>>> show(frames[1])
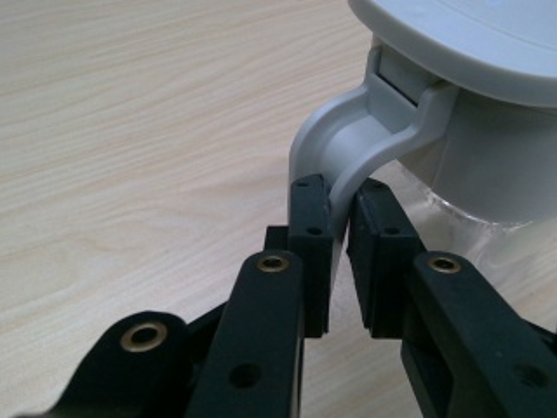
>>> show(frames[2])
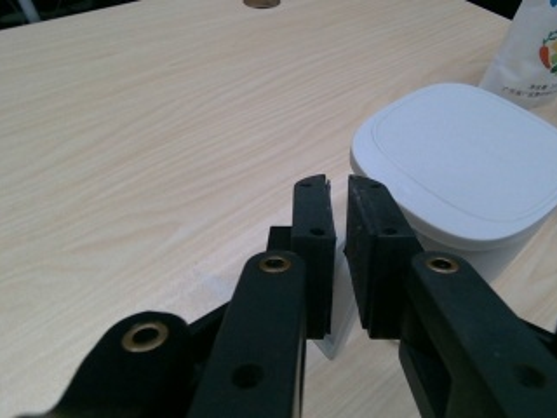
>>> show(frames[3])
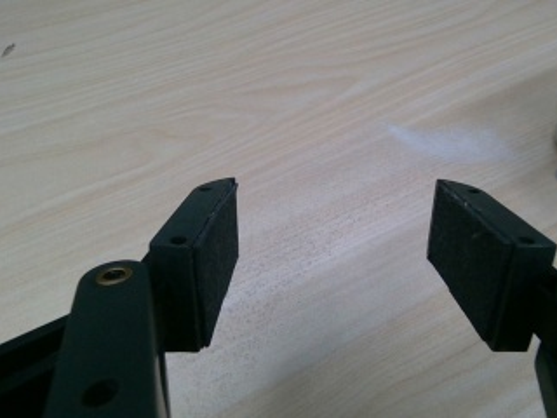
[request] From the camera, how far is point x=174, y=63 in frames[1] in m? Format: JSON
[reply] {"answer_m": 0.284}
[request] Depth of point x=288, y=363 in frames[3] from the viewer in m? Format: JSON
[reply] {"answer_m": 0.136}
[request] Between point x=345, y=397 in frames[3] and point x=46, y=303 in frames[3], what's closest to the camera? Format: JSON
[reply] {"answer": "point x=345, y=397 in frames[3]"}
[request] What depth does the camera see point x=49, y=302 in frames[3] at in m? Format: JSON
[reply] {"answer_m": 0.160}
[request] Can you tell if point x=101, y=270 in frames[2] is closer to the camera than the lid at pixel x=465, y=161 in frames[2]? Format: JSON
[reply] {"answer": false}
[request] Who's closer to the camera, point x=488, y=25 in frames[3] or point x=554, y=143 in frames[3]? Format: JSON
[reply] {"answer": "point x=554, y=143 in frames[3]"}
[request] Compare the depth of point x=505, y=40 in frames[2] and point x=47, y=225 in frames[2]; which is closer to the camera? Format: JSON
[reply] {"answer": "point x=47, y=225 in frames[2]"}
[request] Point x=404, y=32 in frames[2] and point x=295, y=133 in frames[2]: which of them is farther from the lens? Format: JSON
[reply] {"answer": "point x=404, y=32 in frames[2]"}
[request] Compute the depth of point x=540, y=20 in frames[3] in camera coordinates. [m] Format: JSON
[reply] {"answer_m": 0.251}
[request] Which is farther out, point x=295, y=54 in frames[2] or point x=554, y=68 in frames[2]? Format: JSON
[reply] {"answer": "point x=295, y=54 in frames[2]"}
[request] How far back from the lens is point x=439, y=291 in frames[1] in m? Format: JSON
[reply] {"answer_m": 0.066}
